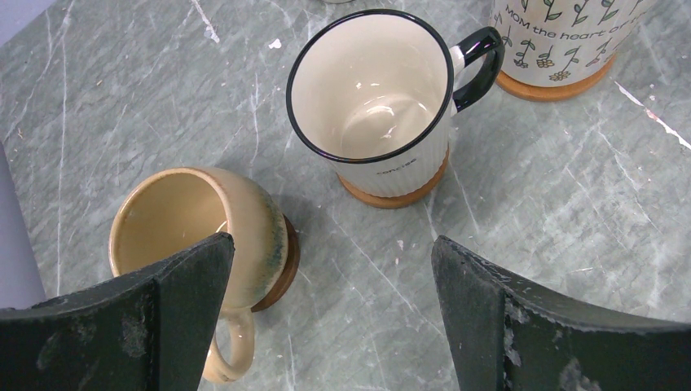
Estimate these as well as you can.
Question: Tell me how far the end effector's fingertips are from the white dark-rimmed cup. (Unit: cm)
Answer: 12.7

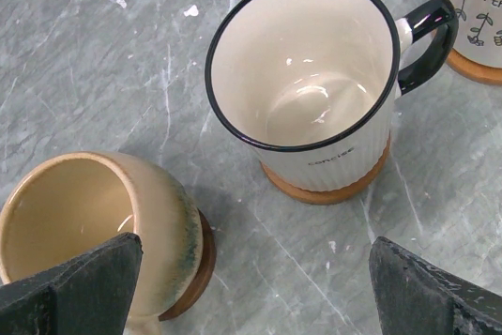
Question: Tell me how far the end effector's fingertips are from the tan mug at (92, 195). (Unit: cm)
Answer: 14.6

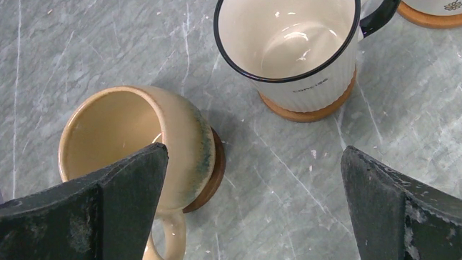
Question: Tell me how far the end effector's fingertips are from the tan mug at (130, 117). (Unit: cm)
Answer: 14.6

